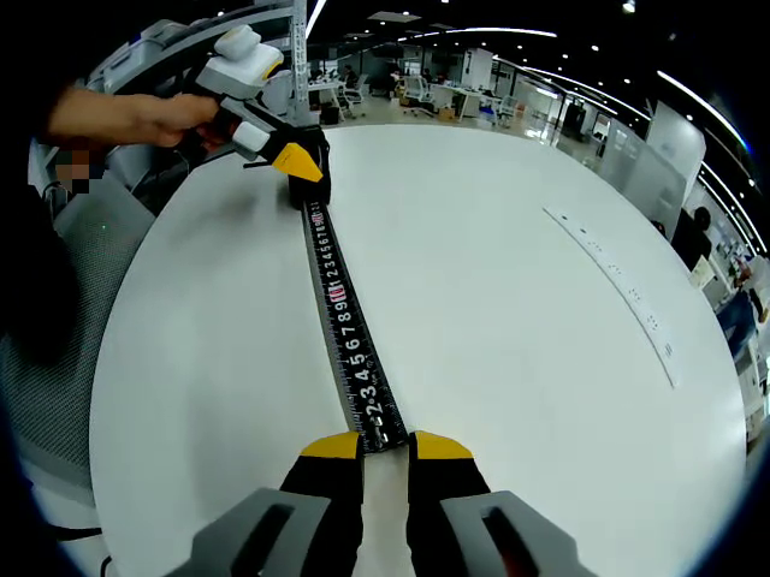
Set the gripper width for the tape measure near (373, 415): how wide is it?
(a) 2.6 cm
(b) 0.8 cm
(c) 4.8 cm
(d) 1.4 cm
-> a
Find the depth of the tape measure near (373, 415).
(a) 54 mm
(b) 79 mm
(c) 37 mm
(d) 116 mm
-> d
